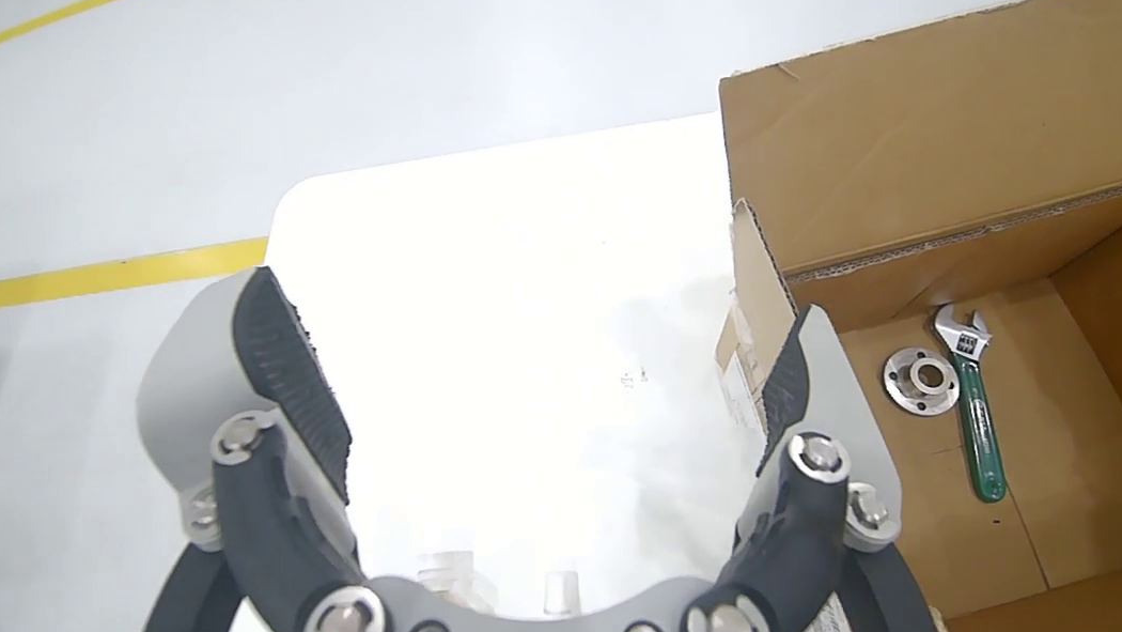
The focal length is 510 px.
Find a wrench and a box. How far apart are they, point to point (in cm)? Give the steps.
Wrench: pixel (976, 424), depth ≈ 38.3 cm
Box: pixel (967, 148), depth ≈ 27.2 cm
Offset in the image plane ≈ 21.1 cm
Depth offset = 38.3 - 27.2 = 11.1 cm
Distance = √(offset in the image plane² + depth offset²) = √(21.1² + 11.1²) = 23.8 cm
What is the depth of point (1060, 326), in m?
0.40
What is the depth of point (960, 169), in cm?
27.7
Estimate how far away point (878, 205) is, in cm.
28.4
